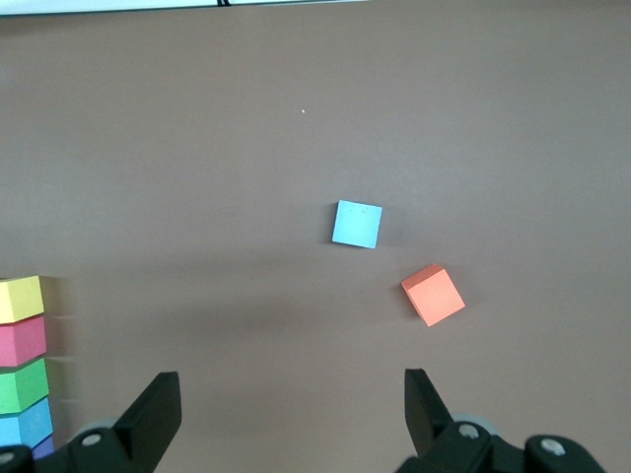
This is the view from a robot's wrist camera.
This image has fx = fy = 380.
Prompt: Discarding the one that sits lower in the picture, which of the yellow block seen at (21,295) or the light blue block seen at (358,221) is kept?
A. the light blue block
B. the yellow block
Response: A

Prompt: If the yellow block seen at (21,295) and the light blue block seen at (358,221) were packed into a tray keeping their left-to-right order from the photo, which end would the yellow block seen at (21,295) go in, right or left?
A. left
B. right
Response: A

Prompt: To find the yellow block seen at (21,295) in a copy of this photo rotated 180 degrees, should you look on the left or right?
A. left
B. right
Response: B

